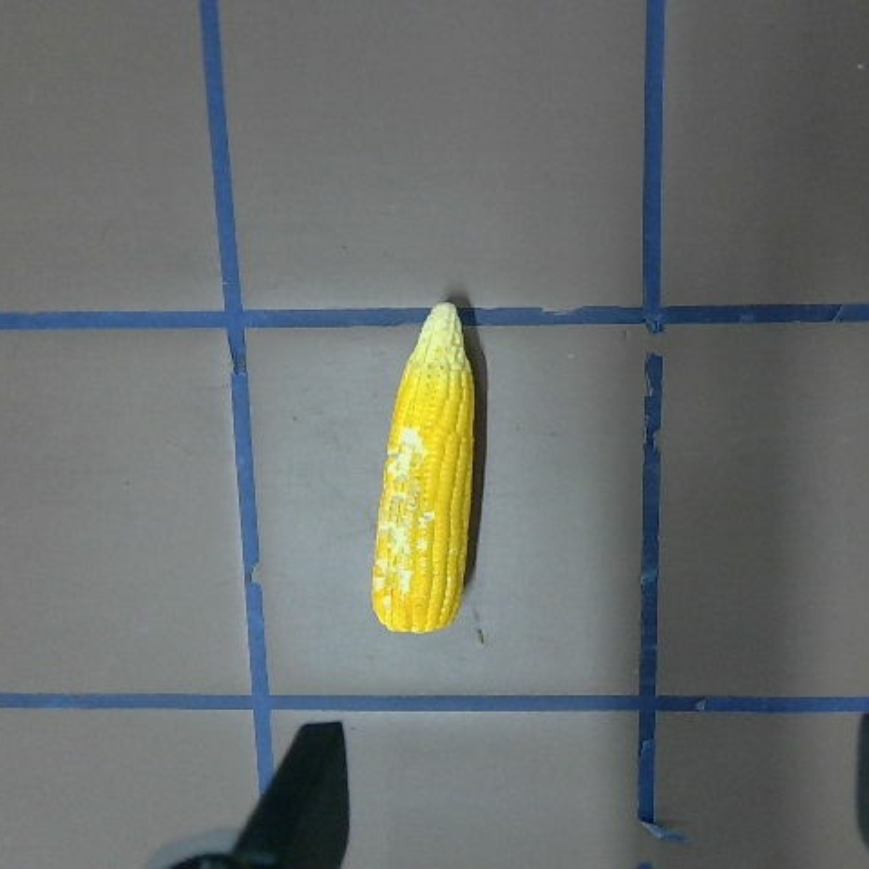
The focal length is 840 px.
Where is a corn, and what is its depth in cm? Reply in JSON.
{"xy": [426, 498], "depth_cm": 46.0}
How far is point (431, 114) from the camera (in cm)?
45.2
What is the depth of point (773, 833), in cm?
53.0
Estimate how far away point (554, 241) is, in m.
0.464
